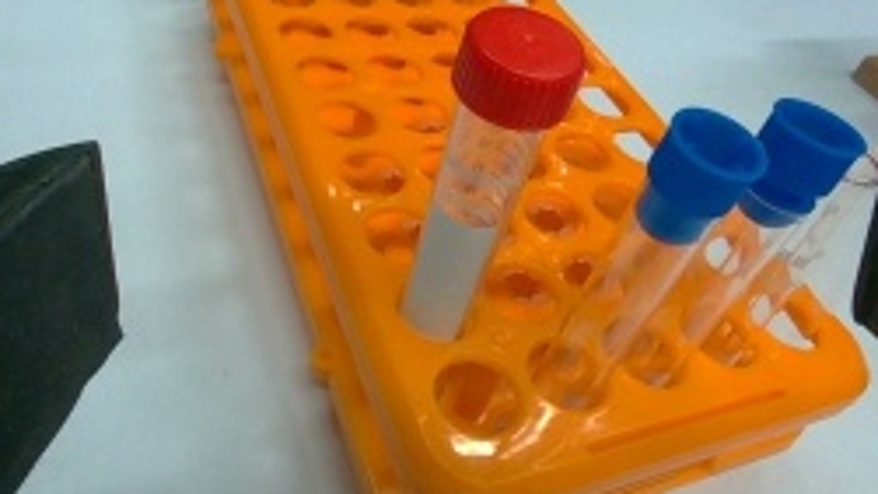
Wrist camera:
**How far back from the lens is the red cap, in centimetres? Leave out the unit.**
11.9

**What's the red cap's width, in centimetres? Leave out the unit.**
2.0

